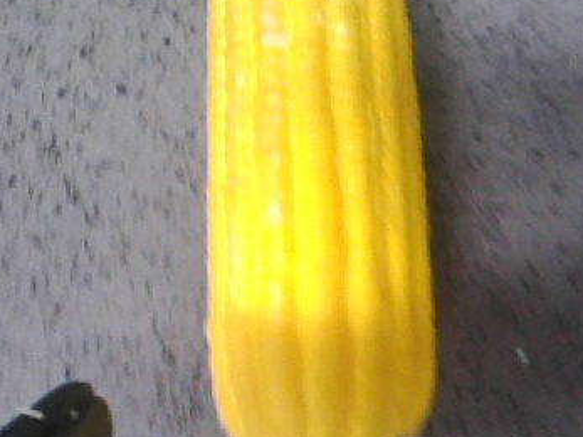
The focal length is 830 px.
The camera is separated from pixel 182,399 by 0.21 metres.
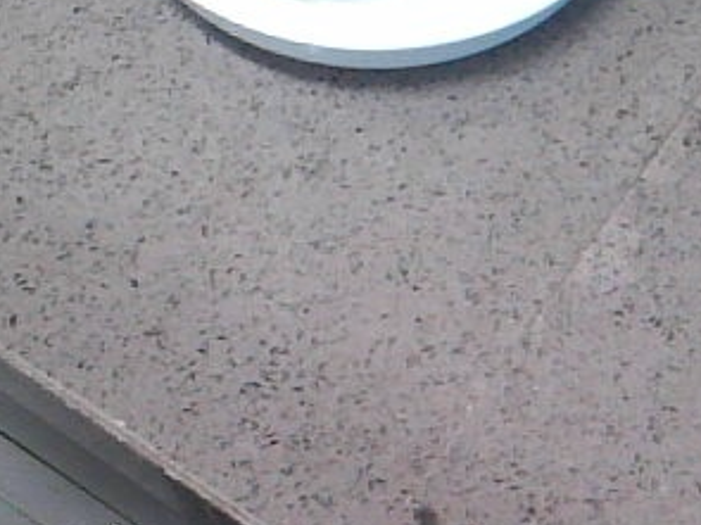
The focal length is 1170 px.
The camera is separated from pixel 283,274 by 0.34 metres.
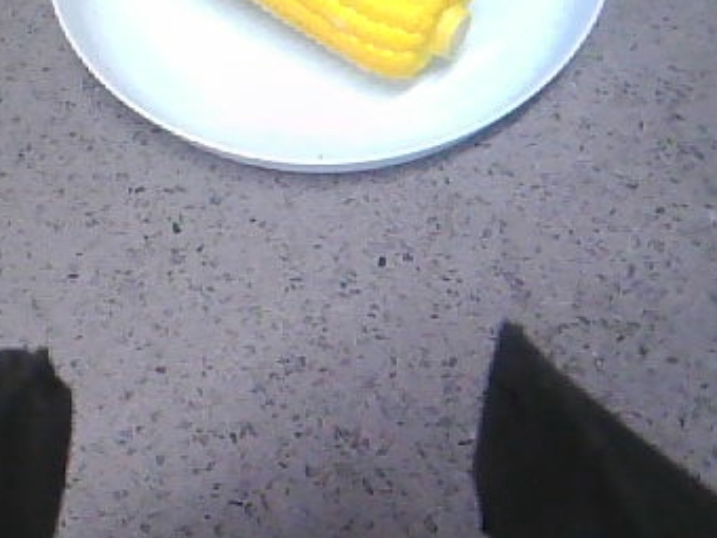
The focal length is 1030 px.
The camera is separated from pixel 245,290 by 0.30 metres.
